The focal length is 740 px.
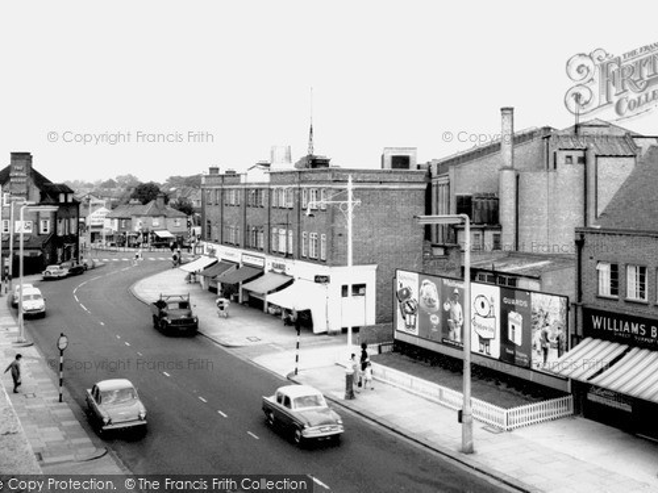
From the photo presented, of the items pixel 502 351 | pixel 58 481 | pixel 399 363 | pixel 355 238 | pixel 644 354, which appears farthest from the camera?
pixel 355 238

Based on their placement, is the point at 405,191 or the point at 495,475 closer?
the point at 495,475

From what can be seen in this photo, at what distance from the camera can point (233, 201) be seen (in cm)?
6527

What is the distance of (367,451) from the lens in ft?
79.2

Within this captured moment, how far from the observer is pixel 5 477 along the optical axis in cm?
927

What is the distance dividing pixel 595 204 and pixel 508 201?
6324mm

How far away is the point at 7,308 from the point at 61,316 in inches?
233

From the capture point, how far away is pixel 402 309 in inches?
1533

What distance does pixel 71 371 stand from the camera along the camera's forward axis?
35330 millimetres

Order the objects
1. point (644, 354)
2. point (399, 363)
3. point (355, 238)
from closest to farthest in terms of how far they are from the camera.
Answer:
point (644, 354) < point (399, 363) < point (355, 238)

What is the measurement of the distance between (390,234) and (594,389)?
74.6 feet

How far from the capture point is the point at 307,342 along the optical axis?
4359 centimetres

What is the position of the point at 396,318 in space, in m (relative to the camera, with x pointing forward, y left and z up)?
(39.57, -3.63, -3.88)

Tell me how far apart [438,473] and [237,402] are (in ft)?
35.2

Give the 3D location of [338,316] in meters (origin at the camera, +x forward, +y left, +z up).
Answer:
(46.56, -0.62, -4.39)

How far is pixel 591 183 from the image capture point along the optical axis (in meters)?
52.4

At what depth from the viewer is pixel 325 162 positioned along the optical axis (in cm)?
5462

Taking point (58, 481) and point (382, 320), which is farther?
point (382, 320)

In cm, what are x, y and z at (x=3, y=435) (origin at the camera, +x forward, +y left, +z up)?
(1045, 454, -264)

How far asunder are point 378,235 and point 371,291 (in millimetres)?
3612

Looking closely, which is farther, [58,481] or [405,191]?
[405,191]

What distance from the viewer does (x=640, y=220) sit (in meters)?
27.8

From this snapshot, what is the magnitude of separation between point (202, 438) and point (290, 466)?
13.5ft
